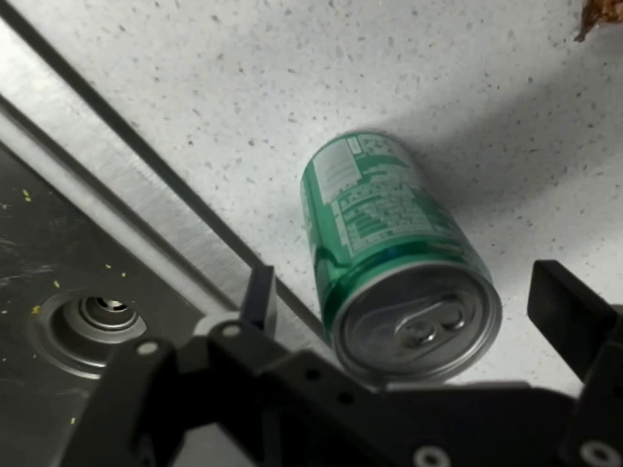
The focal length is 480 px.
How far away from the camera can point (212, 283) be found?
272 mm

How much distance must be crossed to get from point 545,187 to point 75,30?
9.29 inches

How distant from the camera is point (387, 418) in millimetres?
79

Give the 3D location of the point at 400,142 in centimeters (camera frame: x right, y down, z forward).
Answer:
(4.3, -4.4, 23.1)

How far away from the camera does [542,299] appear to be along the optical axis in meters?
0.153

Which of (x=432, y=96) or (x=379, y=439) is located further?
(x=432, y=96)

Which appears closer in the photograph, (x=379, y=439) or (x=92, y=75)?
(x=379, y=439)

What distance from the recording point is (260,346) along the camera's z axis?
0.362ft

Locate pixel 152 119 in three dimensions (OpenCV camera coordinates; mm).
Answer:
(-72, -52, 216)

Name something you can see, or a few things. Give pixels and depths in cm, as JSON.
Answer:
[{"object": "slim green metal can", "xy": [381, 213], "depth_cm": 16.3}]

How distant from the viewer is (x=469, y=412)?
91 millimetres

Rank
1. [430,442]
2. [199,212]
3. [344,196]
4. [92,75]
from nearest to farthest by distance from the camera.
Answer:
[430,442] < [344,196] < [92,75] < [199,212]

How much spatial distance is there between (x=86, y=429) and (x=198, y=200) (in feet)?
0.543

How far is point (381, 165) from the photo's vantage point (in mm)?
194

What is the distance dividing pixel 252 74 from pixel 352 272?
10.9 centimetres

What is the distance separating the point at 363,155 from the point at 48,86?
0.138m

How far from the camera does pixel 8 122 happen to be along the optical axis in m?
0.216

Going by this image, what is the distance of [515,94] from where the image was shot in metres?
0.223
